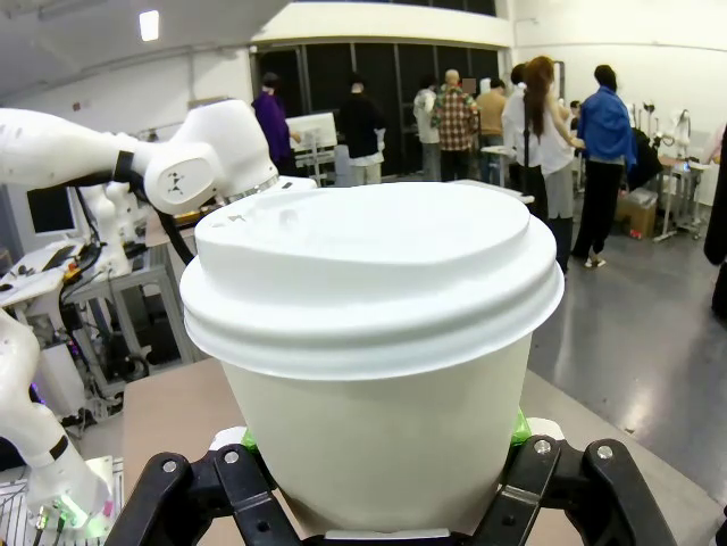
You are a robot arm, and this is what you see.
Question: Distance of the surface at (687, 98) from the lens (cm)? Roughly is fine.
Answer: Roughly 433 cm from the viewpoint.

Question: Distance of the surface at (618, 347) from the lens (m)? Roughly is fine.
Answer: It's roughly 2.18 m from the lens.

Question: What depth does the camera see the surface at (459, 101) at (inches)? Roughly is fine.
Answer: 165 in, roughly.

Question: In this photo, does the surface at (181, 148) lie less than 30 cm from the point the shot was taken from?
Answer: No

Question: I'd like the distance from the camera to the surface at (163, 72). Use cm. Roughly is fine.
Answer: Around 508 cm.

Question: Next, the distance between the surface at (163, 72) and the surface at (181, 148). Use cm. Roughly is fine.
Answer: I'd say 613 cm.

